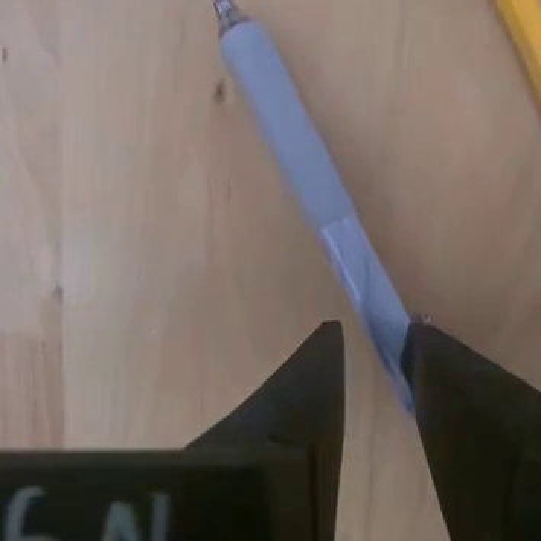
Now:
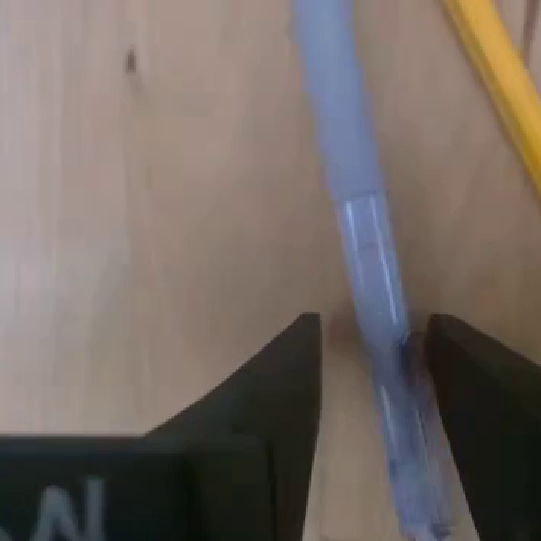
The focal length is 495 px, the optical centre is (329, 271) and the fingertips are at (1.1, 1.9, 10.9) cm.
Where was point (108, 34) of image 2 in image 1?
[200, 67]
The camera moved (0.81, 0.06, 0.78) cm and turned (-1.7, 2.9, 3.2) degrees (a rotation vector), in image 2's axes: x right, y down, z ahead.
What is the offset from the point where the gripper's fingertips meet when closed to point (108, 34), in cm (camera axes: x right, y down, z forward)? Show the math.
Match in image 1: (200, 67)
Lens distortion: small
Without the rotation = (200, 67) rotated by (1.7, -2.9, -3.2) degrees = (159, 55)
Shift in x = 159 - 108 = 51 px
Pixels from centre = 159 - 329 = -170 px
Depth = (focal length * move right - pixels from centre * move ahead) / shift = (495 * 0.81 - (-170) * 0.78) / 51 = (400.95 - (-132.6)) / 51 = 533.55 / 51 = 10.5 cm
Right of the camera = (x - centre x) * depth / focal length = (108 - 329) * 10.5 / 495 = -4.7 cm
Down from the camera = (y - centre y) * depth / focal length = (34 - 271) * 10.5 / 495 = -5.0 cm
Offset = (right, down, depth) - fingertips = (-4.7, -5.0, 10.5) - (1.1, 1.9, 10.9) = (-5.8, -6.9, -0.4) cm
If I closed now, would that point be between the fingertips? no
